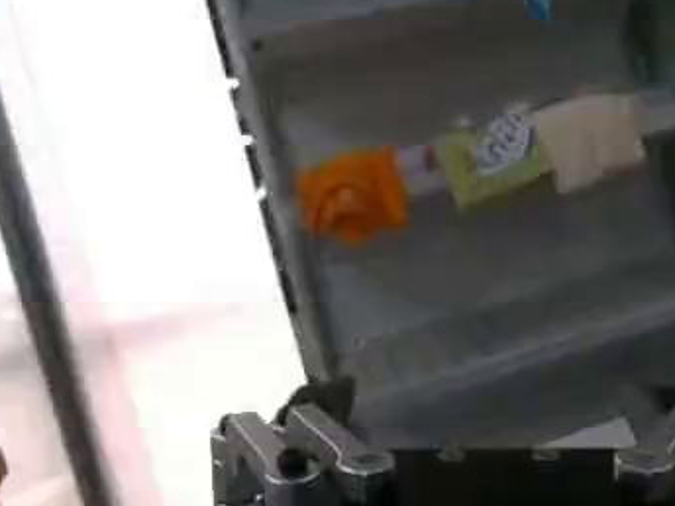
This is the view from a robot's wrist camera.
distance camera pixel (281, 369)
[centimeters] Digits only.
175
In this picture, how far from the camera is pixel (65, 193) (centimeters)? Digits only.
177
What's the camera depth reading for pixel (607, 101) (centimeters)? Digits only.
114
